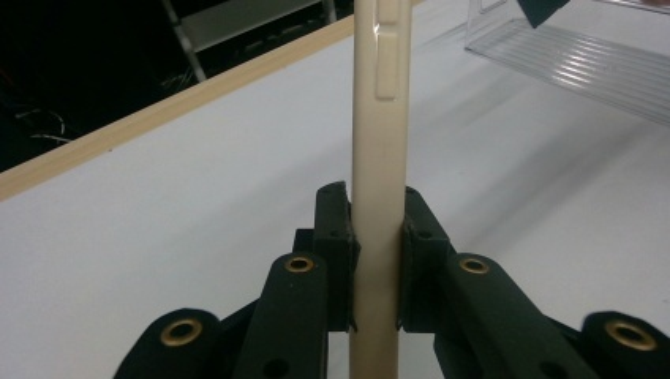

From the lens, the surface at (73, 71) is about 112.8 cm away.
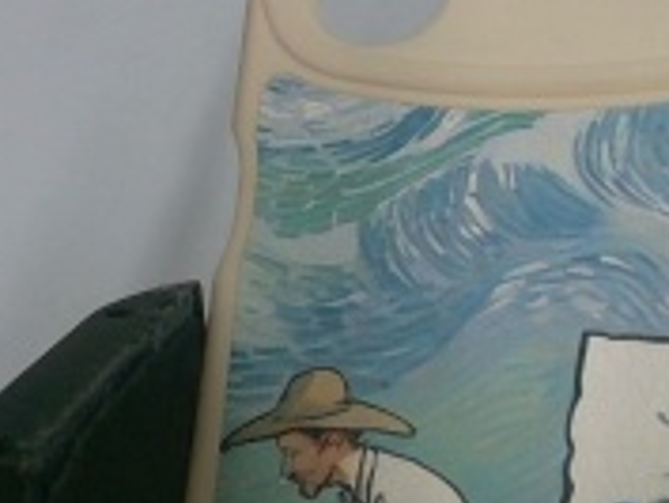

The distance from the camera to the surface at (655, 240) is 8.4 cm.
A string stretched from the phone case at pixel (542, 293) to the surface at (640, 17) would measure 3.8 cm.
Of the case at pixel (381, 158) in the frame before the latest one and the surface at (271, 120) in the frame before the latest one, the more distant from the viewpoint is the surface at (271, 120) in the frame before the latest one.
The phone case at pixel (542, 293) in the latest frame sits 8.3 cm from the camera.
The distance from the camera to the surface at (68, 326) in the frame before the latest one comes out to 21.8 cm.
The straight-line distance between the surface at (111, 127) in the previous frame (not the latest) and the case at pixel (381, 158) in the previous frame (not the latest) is 39.8 cm.
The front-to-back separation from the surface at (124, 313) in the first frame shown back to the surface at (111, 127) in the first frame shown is 15.8 cm.
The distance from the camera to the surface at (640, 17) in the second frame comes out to 9.6 cm.
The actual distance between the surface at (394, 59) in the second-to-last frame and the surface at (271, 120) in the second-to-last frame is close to 27.4 cm.
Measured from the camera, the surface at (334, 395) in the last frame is 8.3 cm away.
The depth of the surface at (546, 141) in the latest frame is 9.0 cm.
